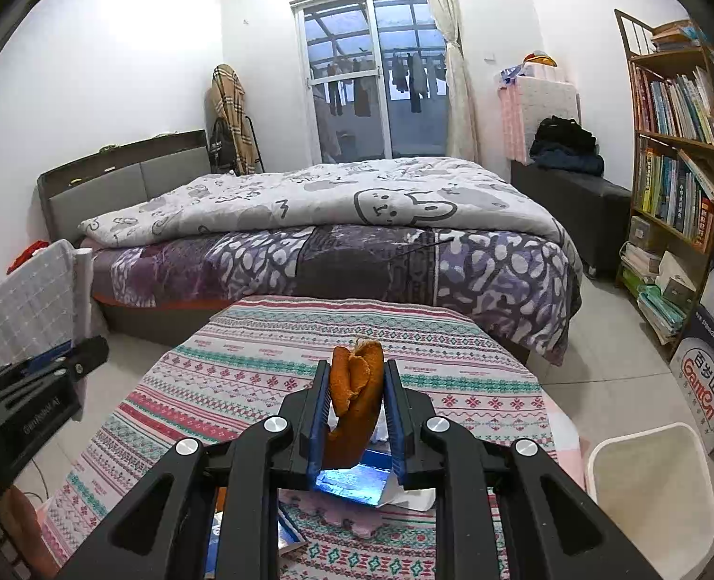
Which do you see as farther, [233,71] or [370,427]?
[233,71]

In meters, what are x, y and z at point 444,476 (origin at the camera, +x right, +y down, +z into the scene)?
(0.021, 0.045, 0.057)

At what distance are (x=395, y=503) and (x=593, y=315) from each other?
0.989 metres

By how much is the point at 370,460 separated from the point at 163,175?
85.90 inches

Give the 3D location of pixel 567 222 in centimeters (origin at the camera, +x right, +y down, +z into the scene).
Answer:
(103.8, -34.3, 114.5)

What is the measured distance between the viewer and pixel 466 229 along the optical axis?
546 millimetres

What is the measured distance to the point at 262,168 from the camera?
102.45 inches

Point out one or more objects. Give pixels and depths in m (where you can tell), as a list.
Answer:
- blue carton (354, 480): 0.211 m
- white bin (651, 499)
- orange peel (357, 400): 0.102 m
- bookshelf (675, 154)

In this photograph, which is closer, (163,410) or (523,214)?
(163,410)

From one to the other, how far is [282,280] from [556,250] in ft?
1.801

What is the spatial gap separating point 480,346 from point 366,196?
1.272 feet

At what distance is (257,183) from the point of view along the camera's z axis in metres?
1.535

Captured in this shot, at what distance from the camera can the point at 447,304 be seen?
0.502m

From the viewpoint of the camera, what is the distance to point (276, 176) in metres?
1.690

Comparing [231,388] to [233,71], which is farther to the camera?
[233,71]

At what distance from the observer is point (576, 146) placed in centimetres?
124.1

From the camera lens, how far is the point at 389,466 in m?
0.221

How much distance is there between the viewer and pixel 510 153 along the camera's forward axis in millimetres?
1841
